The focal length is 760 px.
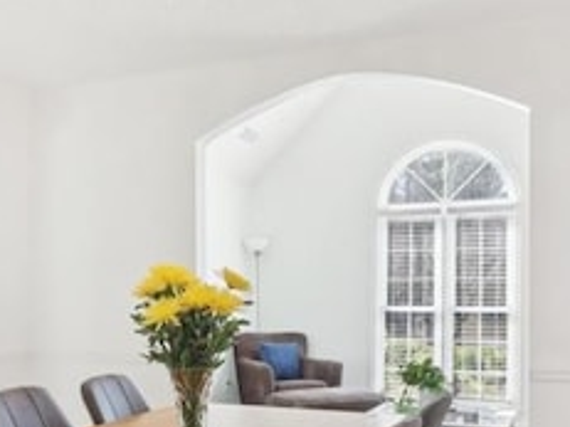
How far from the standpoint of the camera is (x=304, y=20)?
3.73m

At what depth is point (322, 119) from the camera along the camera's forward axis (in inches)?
306

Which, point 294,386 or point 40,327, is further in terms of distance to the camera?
point 294,386

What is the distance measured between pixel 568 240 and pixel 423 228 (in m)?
3.85

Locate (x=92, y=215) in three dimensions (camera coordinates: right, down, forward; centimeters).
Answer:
(-119, 2, 460)

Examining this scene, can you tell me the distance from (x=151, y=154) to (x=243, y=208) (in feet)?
10.8

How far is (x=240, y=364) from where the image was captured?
5888 millimetres

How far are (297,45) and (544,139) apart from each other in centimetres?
128

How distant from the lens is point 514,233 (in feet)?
23.8

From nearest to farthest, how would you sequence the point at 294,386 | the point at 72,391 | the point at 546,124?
1. the point at 546,124
2. the point at 72,391
3. the point at 294,386

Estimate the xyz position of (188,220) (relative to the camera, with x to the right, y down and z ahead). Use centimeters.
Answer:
(-57, 5, 441)

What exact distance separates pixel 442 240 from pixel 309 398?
7.61ft

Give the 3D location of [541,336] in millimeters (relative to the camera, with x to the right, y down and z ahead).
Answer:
(1164, 587, 3649)

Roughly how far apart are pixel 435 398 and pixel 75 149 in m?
3.06

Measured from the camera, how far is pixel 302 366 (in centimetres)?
681

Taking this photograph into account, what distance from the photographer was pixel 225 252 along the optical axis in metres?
7.20

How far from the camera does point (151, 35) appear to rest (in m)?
3.88

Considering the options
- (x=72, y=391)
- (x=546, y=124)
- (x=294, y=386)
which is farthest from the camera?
(x=294, y=386)

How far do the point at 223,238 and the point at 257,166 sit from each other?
1.00 m

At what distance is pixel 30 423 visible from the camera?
245 cm

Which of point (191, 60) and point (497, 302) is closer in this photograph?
point (191, 60)

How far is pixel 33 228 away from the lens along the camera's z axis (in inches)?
185
